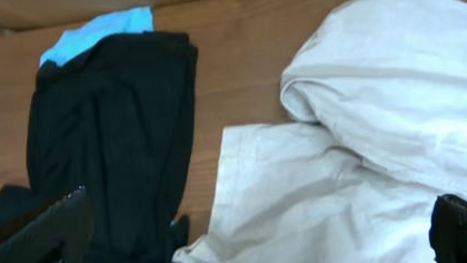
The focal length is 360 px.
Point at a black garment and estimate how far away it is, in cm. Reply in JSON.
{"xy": [110, 134], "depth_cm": 52.7}
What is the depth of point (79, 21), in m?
0.655
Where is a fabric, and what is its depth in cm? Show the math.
Position in the image: (130, 21)
Opposite edges: (41, 55), (150, 13)
Size in pixels = √((150 − 41)² + (55 − 13)²) = 117 px
Physical size ≈ 20.1 cm
Depth = focal length × physical size / size in pixels = 360 × 20.1 / 117 = 61.8 cm
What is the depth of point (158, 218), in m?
0.485
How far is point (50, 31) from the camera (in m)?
0.651
